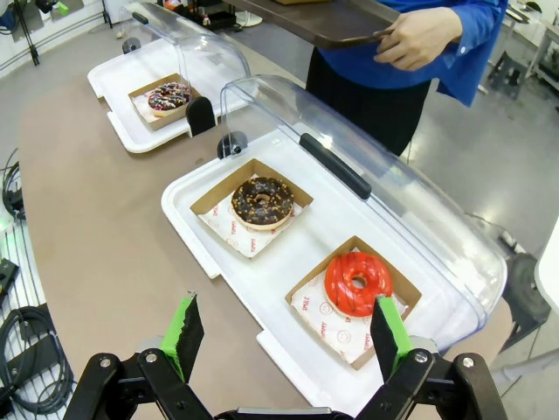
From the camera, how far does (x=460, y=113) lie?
7.178 ft

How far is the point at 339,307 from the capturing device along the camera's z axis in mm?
393

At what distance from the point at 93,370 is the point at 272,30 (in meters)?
3.25

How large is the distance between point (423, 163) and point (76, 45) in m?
3.29

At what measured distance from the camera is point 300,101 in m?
0.39

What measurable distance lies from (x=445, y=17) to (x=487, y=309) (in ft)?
1.26

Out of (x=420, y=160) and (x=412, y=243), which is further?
(x=420, y=160)

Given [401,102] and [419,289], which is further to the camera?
[401,102]

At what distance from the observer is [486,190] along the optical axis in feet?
5.73

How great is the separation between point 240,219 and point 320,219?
12.6 centimetres

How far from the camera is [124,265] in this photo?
440 millimetres

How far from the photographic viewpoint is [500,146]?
2.01m

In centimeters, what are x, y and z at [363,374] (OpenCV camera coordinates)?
(10.9, 20.4, 36.4)

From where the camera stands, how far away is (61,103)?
0.67 meters

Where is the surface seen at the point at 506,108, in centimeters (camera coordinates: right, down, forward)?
(217.5, -104.7, 234.9)

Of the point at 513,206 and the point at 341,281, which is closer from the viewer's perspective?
the point at 341,281

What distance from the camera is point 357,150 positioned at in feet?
1.08

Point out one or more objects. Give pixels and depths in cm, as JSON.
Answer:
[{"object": "red-glazed donut", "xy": [358, 284], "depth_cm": 41.1}]
